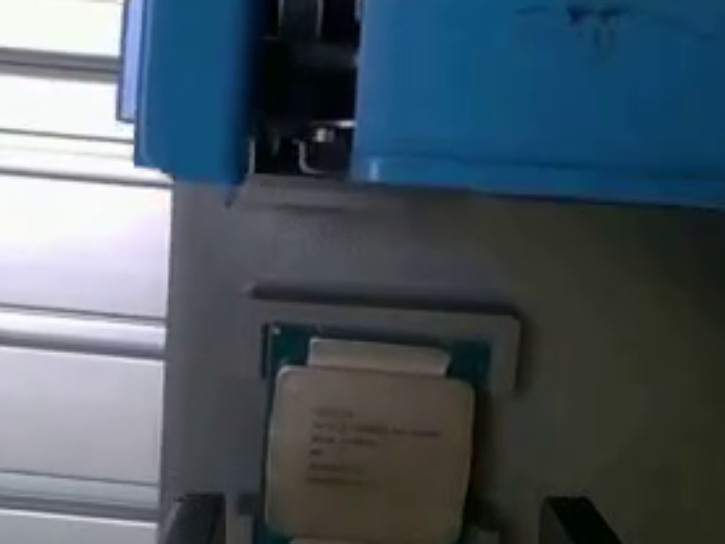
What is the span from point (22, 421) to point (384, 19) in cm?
19.1

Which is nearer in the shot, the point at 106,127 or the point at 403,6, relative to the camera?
the point at 403,6

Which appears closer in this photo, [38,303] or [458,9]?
[458,9]

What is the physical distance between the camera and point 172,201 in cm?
22.3

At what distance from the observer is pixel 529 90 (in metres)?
0.066

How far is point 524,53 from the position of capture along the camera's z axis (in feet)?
0.216

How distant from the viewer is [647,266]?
0.224m

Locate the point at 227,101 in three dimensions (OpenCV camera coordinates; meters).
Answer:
(-0.008, -0.010, 0.061)

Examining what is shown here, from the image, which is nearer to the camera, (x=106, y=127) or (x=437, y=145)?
(x=437, y=145)

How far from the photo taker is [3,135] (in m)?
0.223

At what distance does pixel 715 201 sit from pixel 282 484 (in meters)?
0.161

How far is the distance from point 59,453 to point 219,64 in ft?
0.627

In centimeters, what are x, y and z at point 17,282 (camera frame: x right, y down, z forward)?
(-7.7, 0.2, 22.7)

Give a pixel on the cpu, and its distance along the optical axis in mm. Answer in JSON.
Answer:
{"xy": [366, 453], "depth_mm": 214}

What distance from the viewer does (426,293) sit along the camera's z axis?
0.223m

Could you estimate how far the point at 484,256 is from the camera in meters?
0.222

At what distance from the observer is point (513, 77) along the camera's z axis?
0.066 metres

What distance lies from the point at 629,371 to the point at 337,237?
2.74 inches
